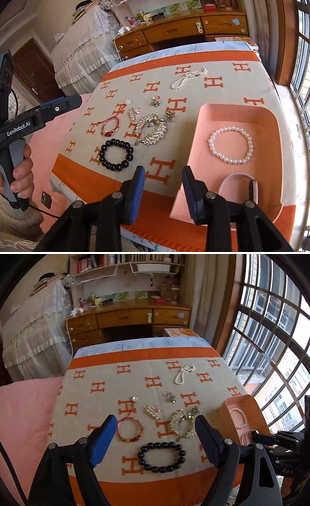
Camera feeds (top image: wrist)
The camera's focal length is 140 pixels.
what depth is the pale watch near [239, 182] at Approximately 15.2 cm.
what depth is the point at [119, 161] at Approximately 27.1 cm.
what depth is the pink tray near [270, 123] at Approximately 15.3 cm.
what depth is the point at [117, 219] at Approximately 5.8 cm.
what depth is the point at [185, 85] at Approximately 32.6 cm.
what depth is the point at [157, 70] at Approximately 43.2 cm.
